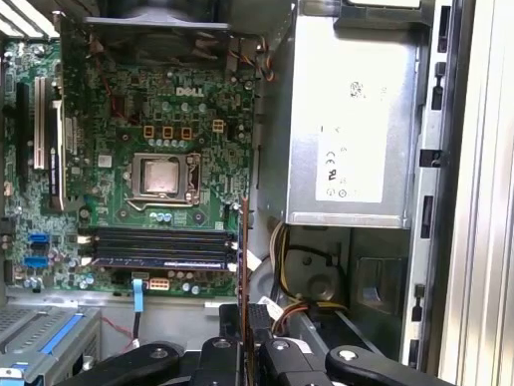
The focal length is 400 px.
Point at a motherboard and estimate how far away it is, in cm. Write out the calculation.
Location: (128, 156)
Edge pixels: (5, 157), (250, 169)
Apparent size = √((250 - 5)² + (169 - 157)²) = 245 px
Actual size ≈ 24.4 cm
Distance from the camera = focal length × actual size / apparent size = 400 × 24.4 / 245 = 39.8 cm
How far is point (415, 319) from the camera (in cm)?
25.1
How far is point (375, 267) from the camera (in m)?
0.259
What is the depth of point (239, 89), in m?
0.385
